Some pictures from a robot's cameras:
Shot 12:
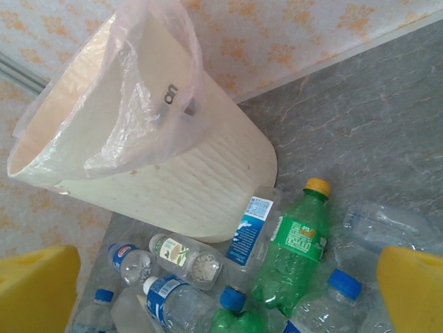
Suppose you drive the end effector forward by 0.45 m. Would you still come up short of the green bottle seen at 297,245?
No.

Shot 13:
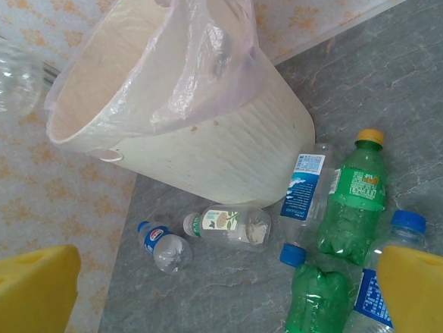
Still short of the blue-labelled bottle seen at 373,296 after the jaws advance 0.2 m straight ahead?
No.

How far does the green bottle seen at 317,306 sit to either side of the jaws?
Right: 0.092 m.

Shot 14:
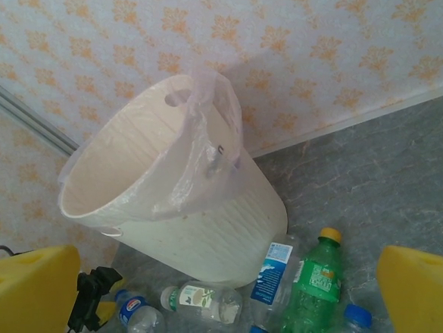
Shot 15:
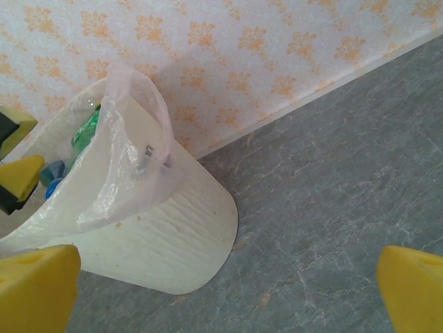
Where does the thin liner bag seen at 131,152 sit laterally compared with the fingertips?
Left: 0.105 m.

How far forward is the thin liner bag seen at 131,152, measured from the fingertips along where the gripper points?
0.216 m.

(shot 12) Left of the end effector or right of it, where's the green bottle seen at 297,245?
Right.

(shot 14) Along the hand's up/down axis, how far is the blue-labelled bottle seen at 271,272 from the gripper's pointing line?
Down: 0.281 m.

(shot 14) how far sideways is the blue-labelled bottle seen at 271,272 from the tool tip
Right: 0.063 m.

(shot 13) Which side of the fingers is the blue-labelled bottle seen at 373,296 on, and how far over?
Right: 0.135 m.

